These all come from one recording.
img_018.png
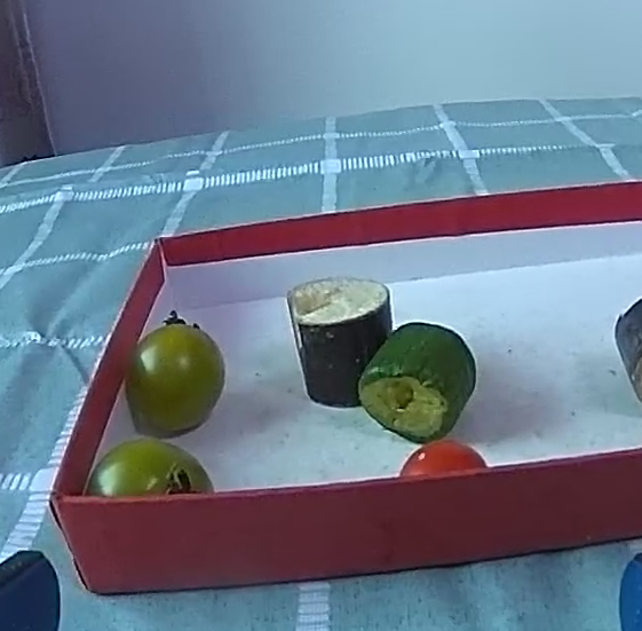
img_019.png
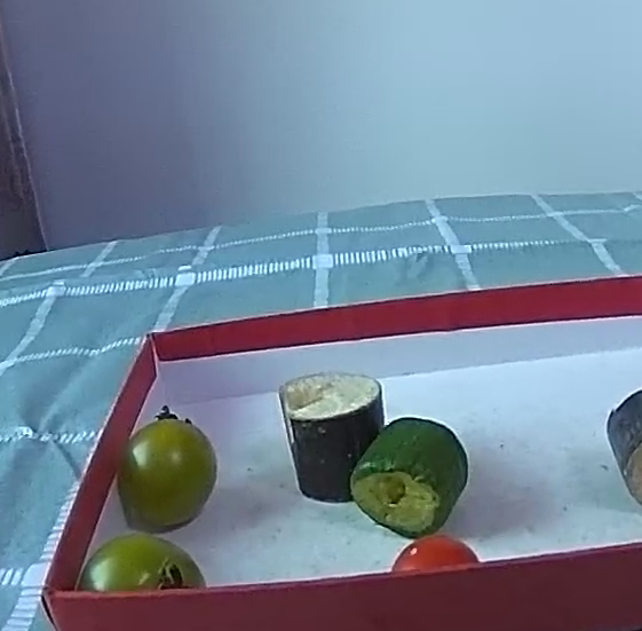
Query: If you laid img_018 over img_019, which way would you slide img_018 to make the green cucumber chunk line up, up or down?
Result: Down.
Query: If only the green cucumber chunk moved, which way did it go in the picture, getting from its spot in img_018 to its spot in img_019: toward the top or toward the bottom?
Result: Toward the bottom.
